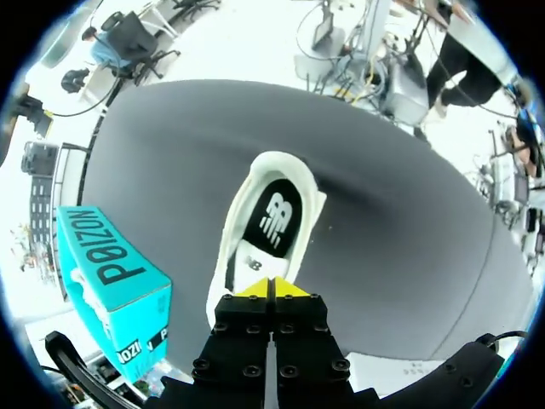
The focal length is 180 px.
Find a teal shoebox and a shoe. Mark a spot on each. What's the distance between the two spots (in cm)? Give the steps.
Teal shoebox: at (131, 290), depth ≈ 19.8 cm
Shoe: at (277, 204), depth ≈ 19.1 cm
Difference in the image plane ≈ 26.5 cm
Depth difference = 19.8 - 19.1 = 0.7 cm
Straight-line distance = √(difference in the image plane² + depth difference²) = √(26.5² + 0.7²) = 26.5 cm
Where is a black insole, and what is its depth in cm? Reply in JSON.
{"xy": [269, 239], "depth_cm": 19.4}
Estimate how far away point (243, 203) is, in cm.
17.1
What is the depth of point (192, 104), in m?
0.28
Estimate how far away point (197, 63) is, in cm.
118.0
